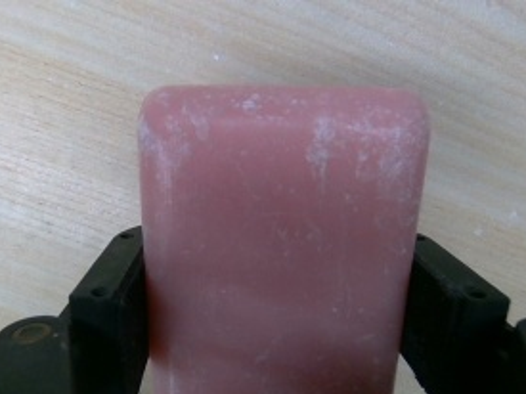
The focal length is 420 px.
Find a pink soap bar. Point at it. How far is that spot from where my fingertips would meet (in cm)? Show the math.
Where the fingertips would meet: at (265, 253), depth: about 11.2 cm
Pink soap bar: at (282, 167), depth: about 6.9 cm
Forward = object depth - fingertip depth = 6.9 - 11.2 = -4.3 cm
Right of the fingertips: about -0.1 cm
Down from the fingertips: about -1.7 cm
Straight-line distance = sqrt(forward^2 + right^2 + down^2) = sqrt((-4.3)^2 + (-0.1)^2 + (-1.7)^2) = 4.6 cm
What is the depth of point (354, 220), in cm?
7.1
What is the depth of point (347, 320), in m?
0.08
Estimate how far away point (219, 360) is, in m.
0.08
